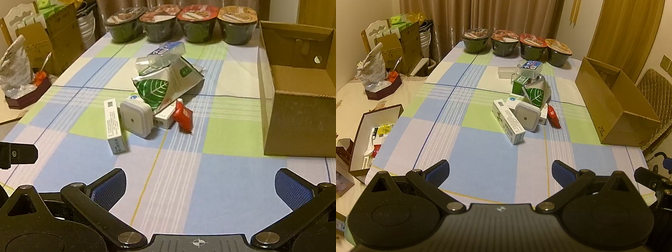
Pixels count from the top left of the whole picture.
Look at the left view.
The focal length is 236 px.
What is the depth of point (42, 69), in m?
1.15
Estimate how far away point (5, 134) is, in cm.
72.6
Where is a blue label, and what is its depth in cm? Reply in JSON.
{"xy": [166, 54], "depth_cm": 50.3}
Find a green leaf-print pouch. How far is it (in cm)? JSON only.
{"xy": [162, 88], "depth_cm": 45.3}
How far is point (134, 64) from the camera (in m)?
0.66
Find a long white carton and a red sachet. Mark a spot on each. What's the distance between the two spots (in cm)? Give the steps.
Long white carton: pixel (114, 127), depth ~ 40.0 cm
Red sachet: pixel (183, 116), depth ~ 43.5 cm
Difference in the image plane ~ 12.3 cm
Depth difference = 43.5 - 40.0 = 3.5 cm
Straight-line distance = sqrt(difference in the image plane**2 + depth difference**2) = sqrt(12.3**2 + 3.5**2) = 12.8 cm
